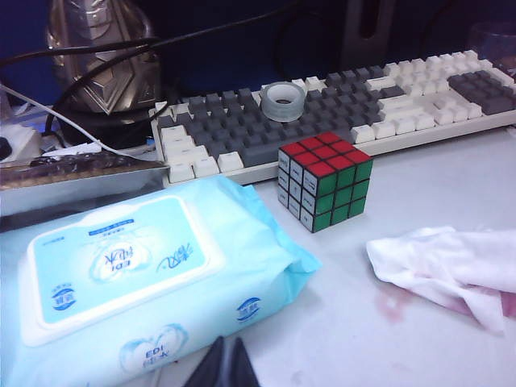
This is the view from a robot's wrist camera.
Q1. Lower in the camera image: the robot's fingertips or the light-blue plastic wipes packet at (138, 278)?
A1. the robot's fingertips

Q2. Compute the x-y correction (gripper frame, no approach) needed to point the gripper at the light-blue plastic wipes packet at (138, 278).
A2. 2.4 in to the left / 2.4 in down

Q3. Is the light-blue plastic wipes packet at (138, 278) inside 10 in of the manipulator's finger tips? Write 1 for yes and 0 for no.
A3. 1

